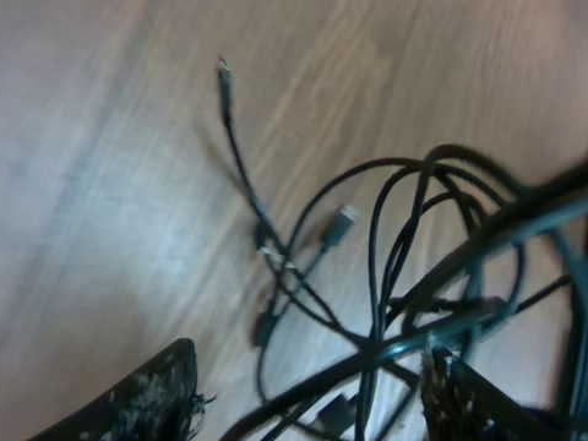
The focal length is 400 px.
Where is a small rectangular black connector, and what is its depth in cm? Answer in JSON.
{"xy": [346, 216], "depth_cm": 31.7}
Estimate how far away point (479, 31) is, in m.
0.420
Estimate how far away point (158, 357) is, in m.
0.081
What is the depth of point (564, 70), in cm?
47.6
